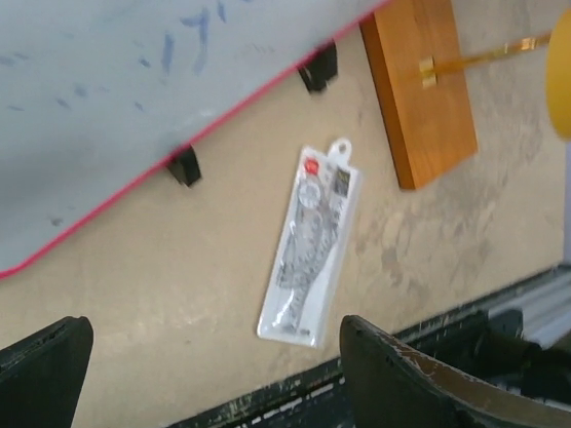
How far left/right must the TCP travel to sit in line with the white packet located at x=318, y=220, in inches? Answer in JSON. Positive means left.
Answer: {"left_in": -3.3}
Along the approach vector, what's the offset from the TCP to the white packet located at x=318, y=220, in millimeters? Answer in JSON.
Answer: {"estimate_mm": 216}
